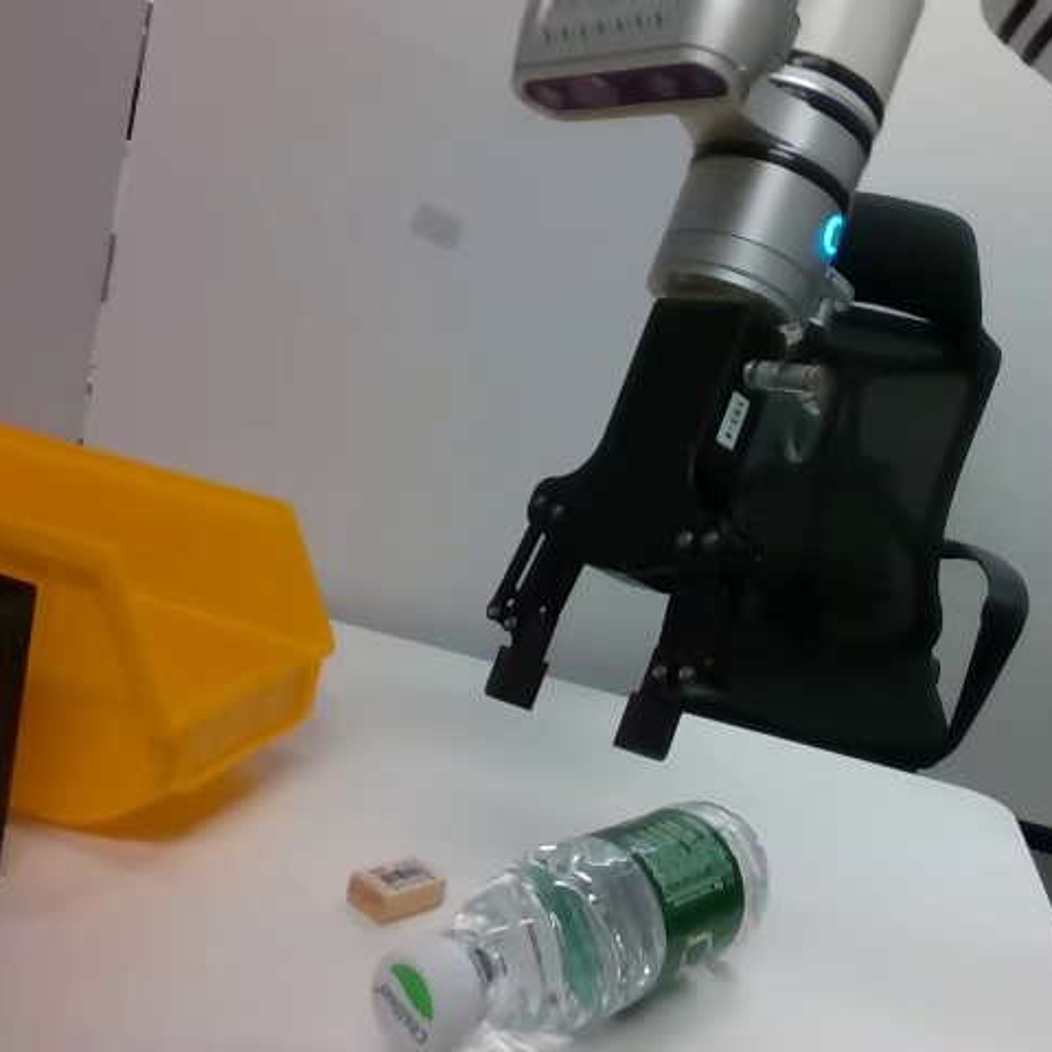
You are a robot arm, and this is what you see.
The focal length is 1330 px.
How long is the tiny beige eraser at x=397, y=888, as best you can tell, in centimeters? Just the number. 3.7
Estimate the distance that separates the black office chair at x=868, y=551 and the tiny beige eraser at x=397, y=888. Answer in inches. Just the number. 70.5
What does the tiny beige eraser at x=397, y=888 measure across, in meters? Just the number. 0.022
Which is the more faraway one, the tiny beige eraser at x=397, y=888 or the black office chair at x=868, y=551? black office chair
